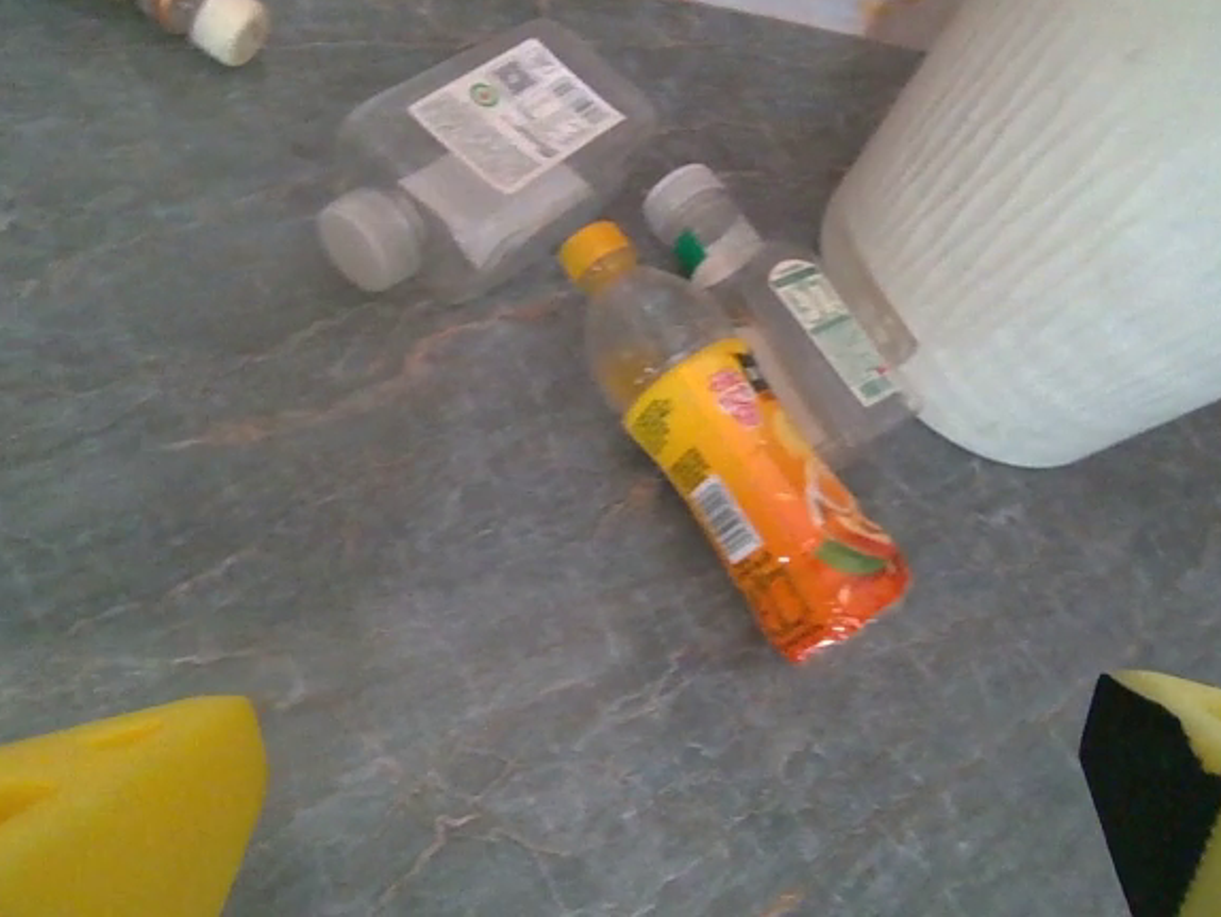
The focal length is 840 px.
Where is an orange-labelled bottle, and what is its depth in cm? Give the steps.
Location: (756, 503)
Endpoints: (583, 228), (858, 630)
Span in pixels = √((858 - 583)² + (630 - 228)²) = 487 px
Actual span ≈ 20.3 cm
Depth = focal length × actual span / span in pixels = 840 × 20.3 / 487 = 35.0 cm
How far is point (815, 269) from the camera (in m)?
0.39
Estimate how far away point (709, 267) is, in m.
0.40
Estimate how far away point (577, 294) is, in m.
0.41
